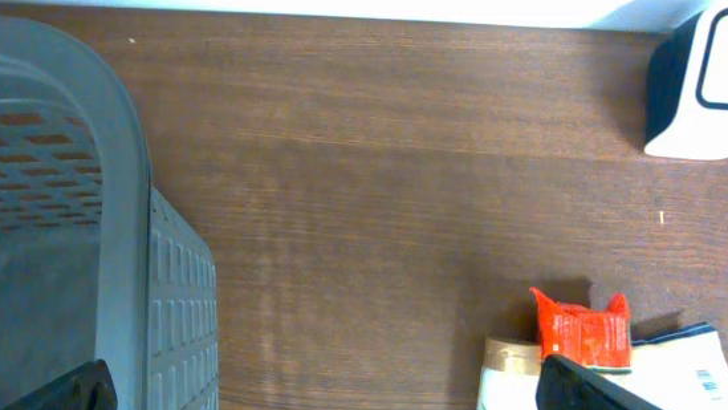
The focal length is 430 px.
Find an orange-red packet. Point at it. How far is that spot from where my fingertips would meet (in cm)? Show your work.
Where the fingertips would meet: pixel (324, 381), depth ≈ 9.5 cm
Orange-red packet: pixel (582, 333), depth ≈ 37.2 cm
Ahead = object depth - fingertip depth = 37.2 - 9.5 = 27.7 cm
Right of the fingertips ≈ 22.2 cm
Down from the fingertips ≈ 5.7 cm
Distance = √(ahead² + right² + down²) = √(27.7² + 22.2² + 5.7²) = 36.0 cm
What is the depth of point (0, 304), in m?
0.41
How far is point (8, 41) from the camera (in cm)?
17.2
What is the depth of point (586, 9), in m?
0.44
